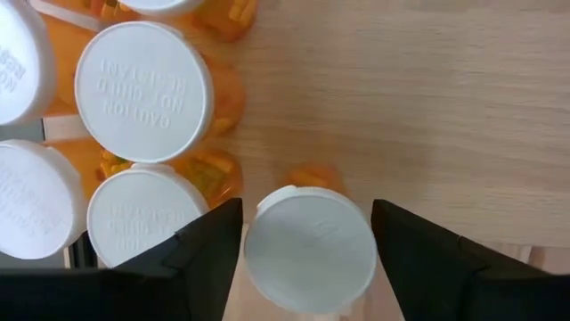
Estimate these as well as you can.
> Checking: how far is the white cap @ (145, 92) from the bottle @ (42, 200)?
~5.4 centimeters
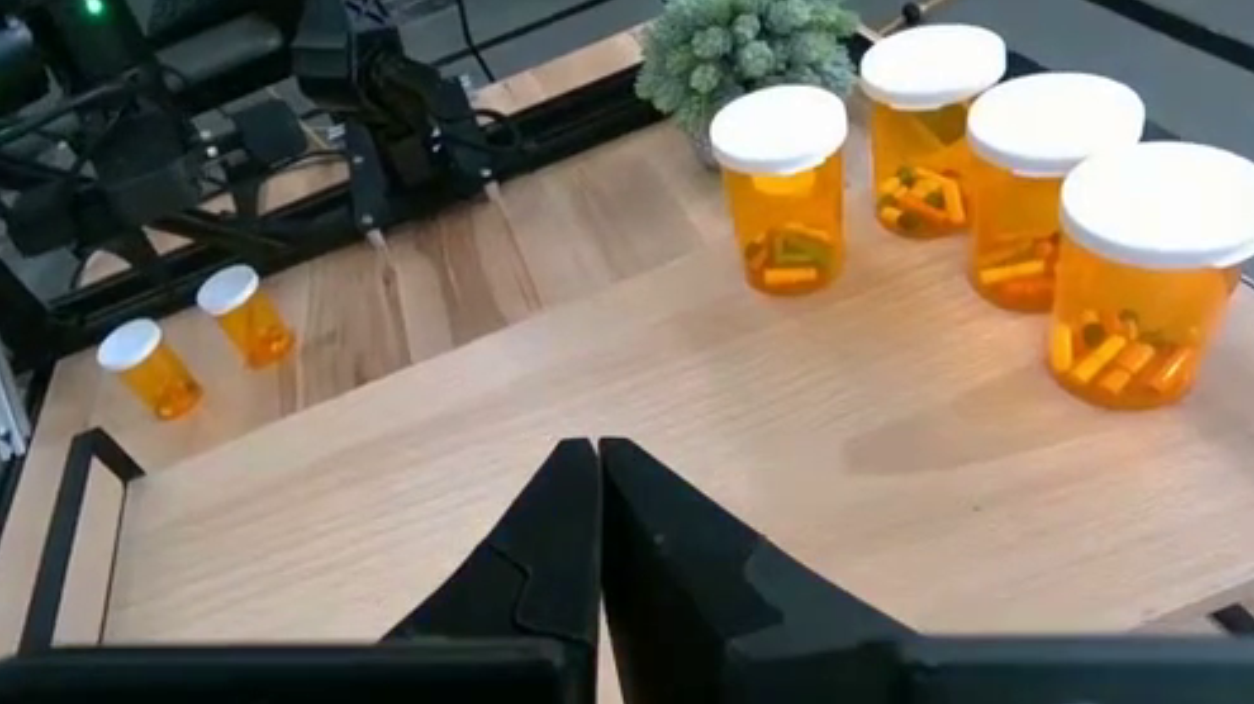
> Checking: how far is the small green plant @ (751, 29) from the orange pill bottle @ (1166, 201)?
~36.4 centimeters
